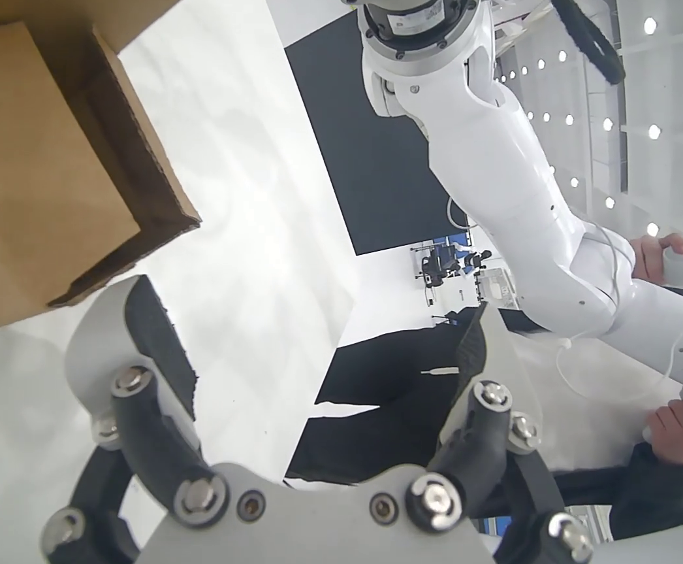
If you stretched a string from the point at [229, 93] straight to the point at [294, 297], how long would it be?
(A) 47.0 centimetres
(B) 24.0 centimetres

(B) 24.0 centimetres

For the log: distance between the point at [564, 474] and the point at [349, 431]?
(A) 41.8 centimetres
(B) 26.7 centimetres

(A) 41.8 centimetres

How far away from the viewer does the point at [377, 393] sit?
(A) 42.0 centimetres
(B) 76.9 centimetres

(B) 76.9 centimetres

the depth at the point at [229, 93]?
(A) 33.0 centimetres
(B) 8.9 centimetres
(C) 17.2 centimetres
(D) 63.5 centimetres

(A) 33.0 centimetres

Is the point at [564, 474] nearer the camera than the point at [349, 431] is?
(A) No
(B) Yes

(B) Yes

